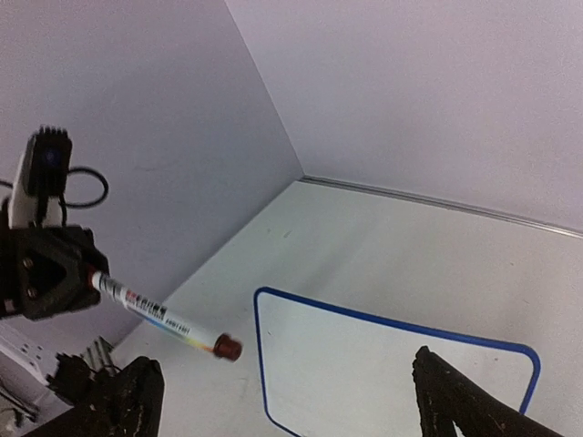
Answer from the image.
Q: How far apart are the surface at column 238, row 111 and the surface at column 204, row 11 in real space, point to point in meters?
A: 0.283 metres.
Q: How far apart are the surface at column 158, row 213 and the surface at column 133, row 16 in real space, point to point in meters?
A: 0.469 metres.
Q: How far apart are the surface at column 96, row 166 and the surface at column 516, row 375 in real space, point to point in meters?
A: 0.749 metres.
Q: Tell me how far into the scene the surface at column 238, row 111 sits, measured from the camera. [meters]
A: 0.780 metres.
